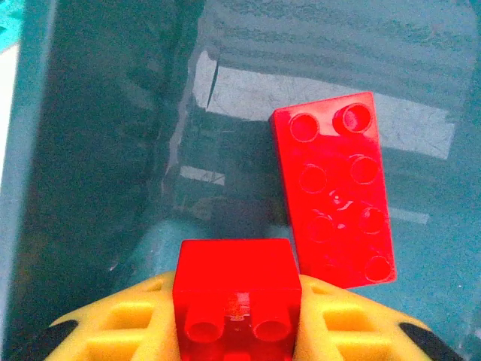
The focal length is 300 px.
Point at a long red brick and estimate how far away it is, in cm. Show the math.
Location: (334, 199)
Edges: (287, 201), (385, 185)
Size in pixels = √((385 - 287)² + (201 - 185)²) = 99 px
Actual size ≈ 3.2 cm
Depth = focal length · actual size / size in pixels = 300 · 3.2 / 99 = 9.7 cm
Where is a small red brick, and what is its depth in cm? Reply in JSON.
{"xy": [233, 289], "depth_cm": 6.9}
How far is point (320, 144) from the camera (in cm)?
9.4
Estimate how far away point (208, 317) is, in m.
0.066
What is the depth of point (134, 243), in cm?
10.8
